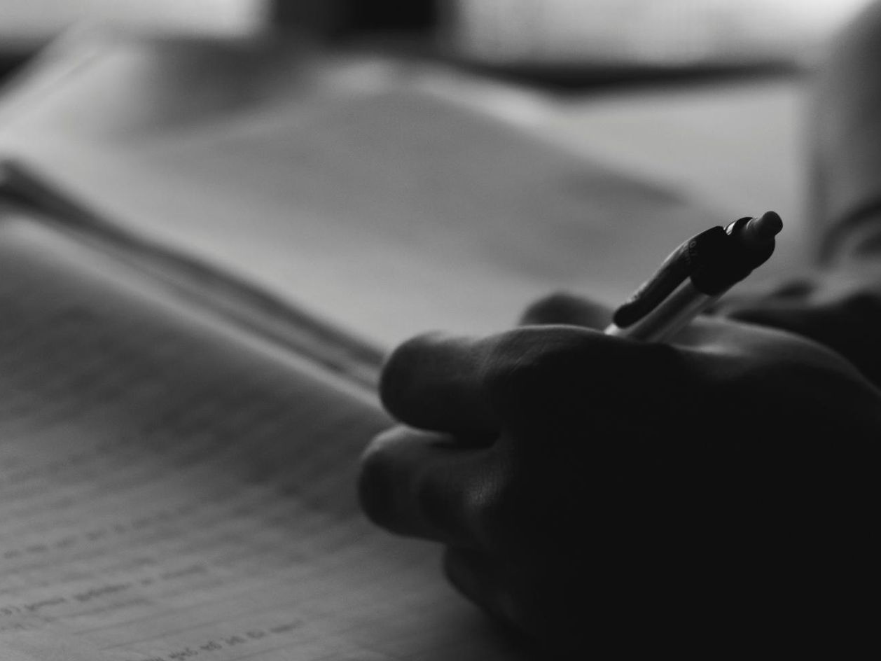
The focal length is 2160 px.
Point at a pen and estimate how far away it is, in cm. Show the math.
Position in the image: (695, 279)
Endpoints: (608, 335), (778, 216)
Apparent size = sqrt((778 - 608)**2 + (335 - 216)**2) = 208 px
Real size ~ 4.7 cm
Depth = focal length * real size / apparent size = 2160 * 4.7 / 208 = 48.8 cm
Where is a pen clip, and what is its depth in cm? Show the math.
Position in the image: (669, 276)
Endpoints: (615, 325), (722, 229)
Apparent size = sqrt((722 - 615)**2 + (325 - 229)**2) = 144 px
Real size ~ 3.3 cm
Depth = focal length * real size / apparent size = 2160 * 3.3 / 144 = 49.5 cm
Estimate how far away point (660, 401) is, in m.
0.50
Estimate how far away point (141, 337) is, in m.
0.64
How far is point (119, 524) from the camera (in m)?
0.56
